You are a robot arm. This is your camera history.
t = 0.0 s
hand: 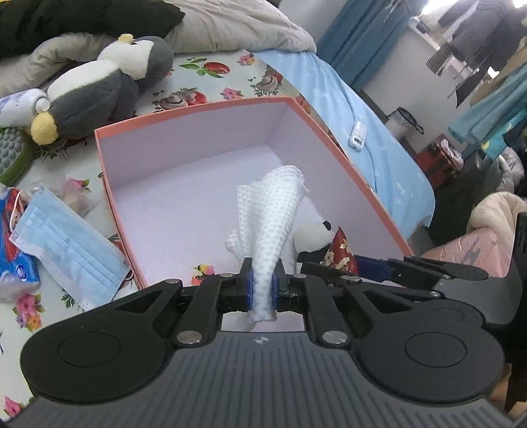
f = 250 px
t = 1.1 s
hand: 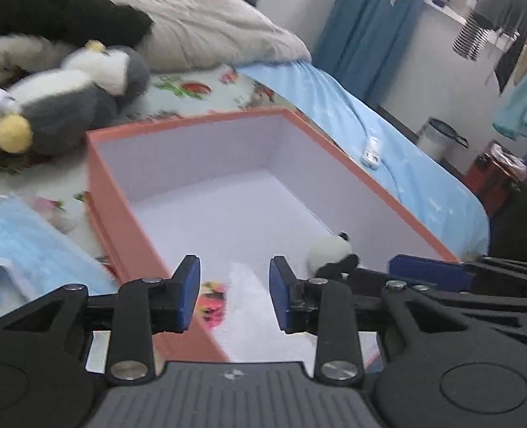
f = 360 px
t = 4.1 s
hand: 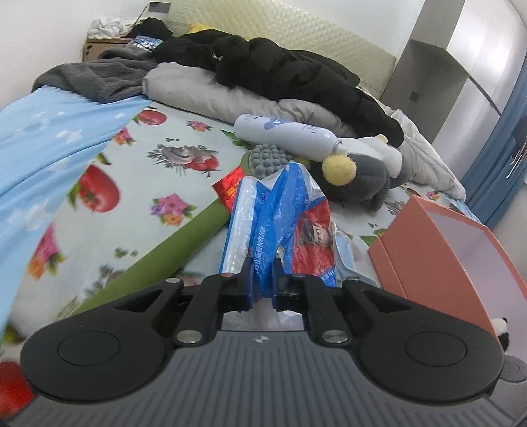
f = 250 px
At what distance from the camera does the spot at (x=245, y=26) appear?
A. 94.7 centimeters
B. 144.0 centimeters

B

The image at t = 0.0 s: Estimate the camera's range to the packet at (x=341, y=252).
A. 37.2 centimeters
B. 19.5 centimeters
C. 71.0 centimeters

B

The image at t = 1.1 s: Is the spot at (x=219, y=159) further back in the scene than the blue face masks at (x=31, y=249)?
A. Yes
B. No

A

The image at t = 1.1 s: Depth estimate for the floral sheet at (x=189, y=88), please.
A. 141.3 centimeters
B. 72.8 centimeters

B

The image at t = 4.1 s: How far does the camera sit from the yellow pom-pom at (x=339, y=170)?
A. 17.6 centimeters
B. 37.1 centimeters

B

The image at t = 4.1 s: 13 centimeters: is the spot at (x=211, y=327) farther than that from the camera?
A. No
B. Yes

A

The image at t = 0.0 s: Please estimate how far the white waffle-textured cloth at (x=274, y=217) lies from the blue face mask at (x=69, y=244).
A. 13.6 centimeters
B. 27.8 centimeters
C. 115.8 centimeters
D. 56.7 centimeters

B

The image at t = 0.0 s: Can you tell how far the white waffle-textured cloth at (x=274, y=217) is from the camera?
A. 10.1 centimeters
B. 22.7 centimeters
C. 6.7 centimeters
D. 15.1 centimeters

D

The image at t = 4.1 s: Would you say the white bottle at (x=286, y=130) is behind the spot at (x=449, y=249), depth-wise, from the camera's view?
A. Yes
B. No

A

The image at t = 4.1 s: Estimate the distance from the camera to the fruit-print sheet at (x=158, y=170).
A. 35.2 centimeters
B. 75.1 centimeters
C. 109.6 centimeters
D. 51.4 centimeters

A

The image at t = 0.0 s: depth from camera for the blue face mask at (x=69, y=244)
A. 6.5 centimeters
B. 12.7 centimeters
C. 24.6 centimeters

C

